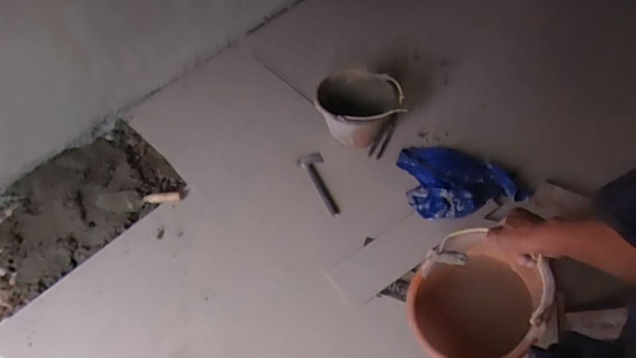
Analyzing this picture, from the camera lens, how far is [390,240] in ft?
4.76

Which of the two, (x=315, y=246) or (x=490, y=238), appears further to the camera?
(x=315, y=246)

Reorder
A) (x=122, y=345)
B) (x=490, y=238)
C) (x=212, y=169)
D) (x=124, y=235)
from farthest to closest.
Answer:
(x=212, y=169), (x=124, y=235), (x=122, y=345), (x=490, y=238)

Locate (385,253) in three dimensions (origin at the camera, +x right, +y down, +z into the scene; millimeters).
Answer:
(216, 239, 1425)

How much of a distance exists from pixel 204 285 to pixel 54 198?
717 mm

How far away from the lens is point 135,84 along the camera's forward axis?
6.173 ft

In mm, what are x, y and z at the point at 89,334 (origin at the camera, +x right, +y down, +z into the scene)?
(-664, 451, 1297)

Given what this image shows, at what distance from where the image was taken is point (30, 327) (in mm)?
1317

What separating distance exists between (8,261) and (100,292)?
0.39 metres

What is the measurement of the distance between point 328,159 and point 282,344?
0.68 m

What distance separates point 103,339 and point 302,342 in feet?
1.88

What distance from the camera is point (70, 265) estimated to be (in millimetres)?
1475

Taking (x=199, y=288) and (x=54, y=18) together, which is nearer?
(x=199, y=288)

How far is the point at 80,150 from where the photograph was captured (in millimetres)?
1779

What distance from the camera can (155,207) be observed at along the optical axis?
159.1cm

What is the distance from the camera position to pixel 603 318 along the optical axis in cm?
123.6

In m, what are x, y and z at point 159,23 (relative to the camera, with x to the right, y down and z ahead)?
(-0.636, -0.626, 1.792)

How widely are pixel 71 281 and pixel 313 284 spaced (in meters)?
0.77

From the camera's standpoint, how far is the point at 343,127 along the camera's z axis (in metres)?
1.57

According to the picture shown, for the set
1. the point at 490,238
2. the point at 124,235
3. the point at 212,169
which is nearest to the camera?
the point at 490,238

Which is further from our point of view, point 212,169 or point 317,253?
point 212,169

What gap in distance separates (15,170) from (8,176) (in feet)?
0.11

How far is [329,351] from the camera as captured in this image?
1.25 metres
